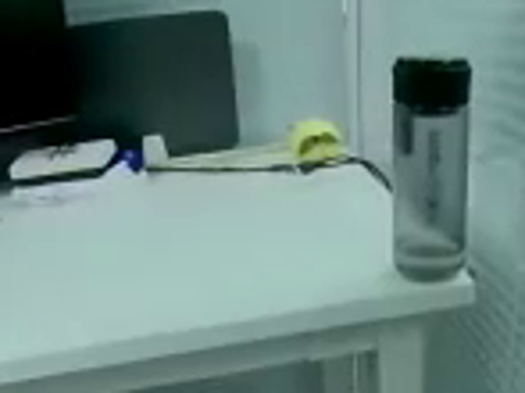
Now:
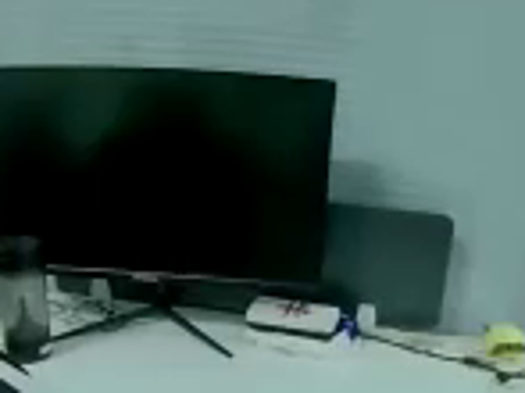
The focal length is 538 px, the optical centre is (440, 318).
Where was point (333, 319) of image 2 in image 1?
[107, 153]
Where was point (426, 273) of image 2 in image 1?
[214, 88]
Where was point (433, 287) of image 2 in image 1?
[226, 103]
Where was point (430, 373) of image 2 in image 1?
[228, 186]
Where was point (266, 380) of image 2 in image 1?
[40, 233]
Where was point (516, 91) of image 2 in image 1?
out of view
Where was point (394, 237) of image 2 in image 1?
[166, 50]
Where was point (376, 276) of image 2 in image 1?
[157, 101]
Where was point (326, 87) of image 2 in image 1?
out of view
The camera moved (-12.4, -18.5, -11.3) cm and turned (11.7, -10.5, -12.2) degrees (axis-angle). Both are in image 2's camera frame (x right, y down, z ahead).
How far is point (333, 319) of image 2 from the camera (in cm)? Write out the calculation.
In image 1: (107, 153)
Lens distortion: too large to triangulate
Depth by eye ≈ 100.2 cm
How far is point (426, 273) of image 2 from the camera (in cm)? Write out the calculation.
In image 1: (214, 88)
Lens distortion: too large to triangulate
Depth by eye ≈ 109.4 cm
